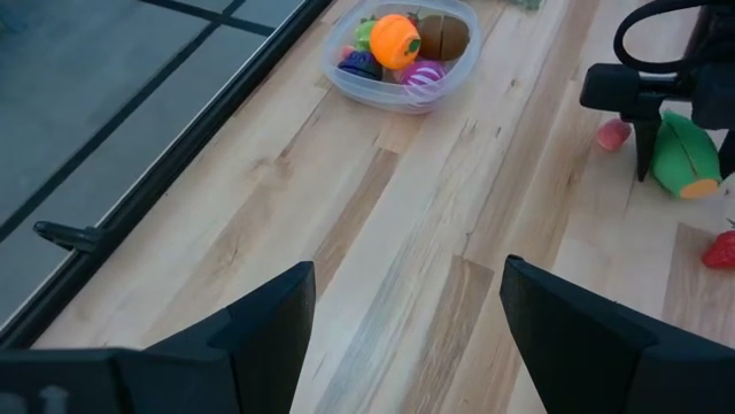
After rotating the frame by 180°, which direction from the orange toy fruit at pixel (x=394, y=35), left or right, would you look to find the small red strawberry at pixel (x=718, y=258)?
left
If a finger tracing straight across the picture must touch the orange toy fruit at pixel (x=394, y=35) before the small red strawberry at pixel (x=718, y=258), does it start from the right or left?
left
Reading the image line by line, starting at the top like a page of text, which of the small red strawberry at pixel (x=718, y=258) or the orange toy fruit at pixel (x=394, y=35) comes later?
the small red strawberry
